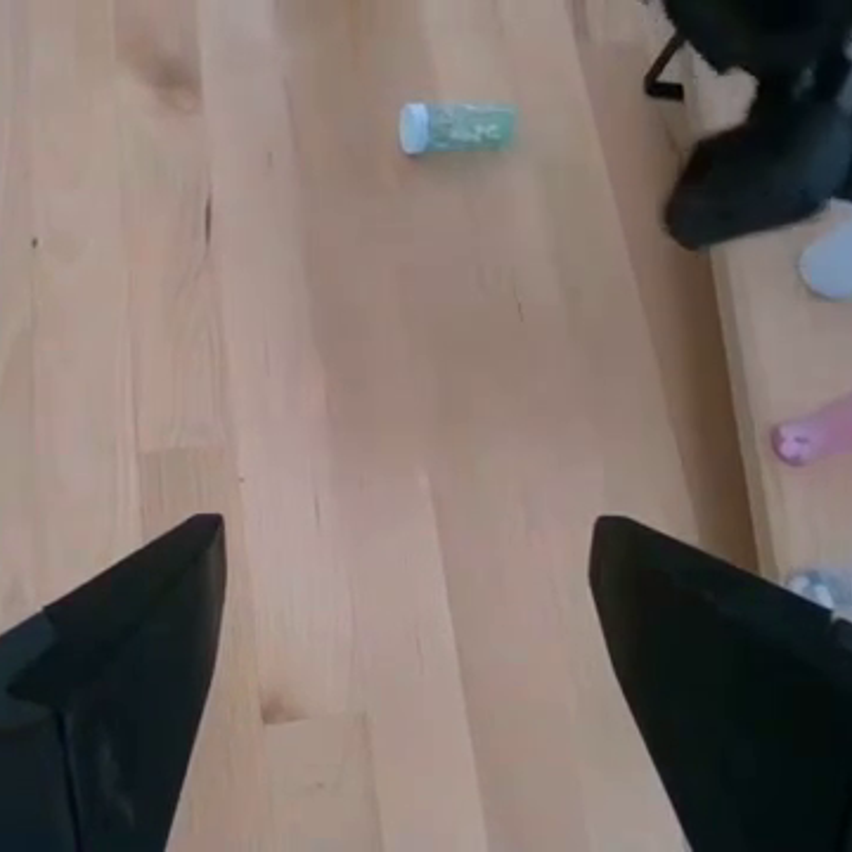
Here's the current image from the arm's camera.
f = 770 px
Operator: Horizontal and vertical move so the jaws point at the green-tinted bottle? I need it in millimeters.
Robot: 55 mm right and 60 mm up.
Operator: Along the direction of approach, how far does the green-tinted bottle lie ahead of the tips? I need it in millimeters.
Robot: 374 mm from the fingertips.
